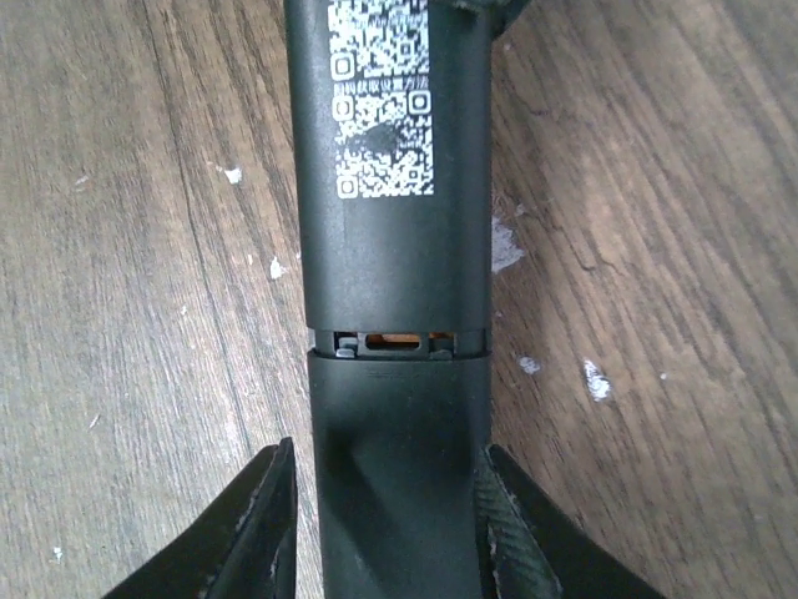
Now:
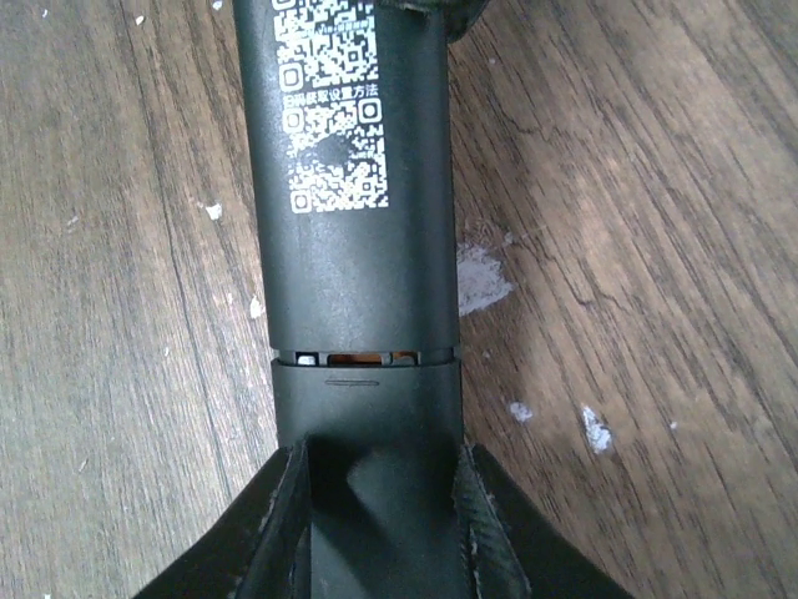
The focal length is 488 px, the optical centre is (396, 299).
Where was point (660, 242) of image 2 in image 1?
[654, 217]
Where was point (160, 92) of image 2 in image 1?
[176, 57]
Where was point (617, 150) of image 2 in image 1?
[619, 134]
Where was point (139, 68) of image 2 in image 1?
[153, 31]
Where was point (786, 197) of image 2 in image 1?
[760, 181]
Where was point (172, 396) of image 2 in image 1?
[189, 353]
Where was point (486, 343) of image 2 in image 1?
[499, 304]
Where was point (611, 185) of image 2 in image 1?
[613, 164]
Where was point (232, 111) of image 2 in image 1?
[252, 79]
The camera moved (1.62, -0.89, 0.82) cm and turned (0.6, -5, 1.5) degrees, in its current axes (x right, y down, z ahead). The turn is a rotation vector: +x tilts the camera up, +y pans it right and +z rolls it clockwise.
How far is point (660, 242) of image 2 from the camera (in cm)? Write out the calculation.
Match in image 1: (654, 217)
Lens distortion: small
Without the rotation = (654, 217) rotated by (-0.6, 5, -1.5) degrees = (708, 210)
Parallax in x = 708 - 660 = 48 px
Pixels from centre = 708 - 396 = 312 px
Depth = (focal length * move right - pixels from centre * move ahead) / parallax = (488 * 1.62 - 312 * 0.82) / 48 = (790.56 - 255.84) / 48 = 534.72 / 48 = 11.1 cm
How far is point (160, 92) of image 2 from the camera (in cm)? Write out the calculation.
Match in image 1: (176, 57)
Lens distortion: small
Without the rotation = (176, 57) rotated by (-0.6, 5, -1.5) degrees = (221, 77)
Parallax in x = 221 - 160 = 61 px
Pixels from centre = 221 - 396 = -175 px
Depth = (focal length * move right - pixels from centre * move ahead) / parallax = (488 * 1.62 - (-175) * 0.82) / 61 = (790.56 - (-143.5)) / 61 = 934.06 / 61 = 15.3 cm
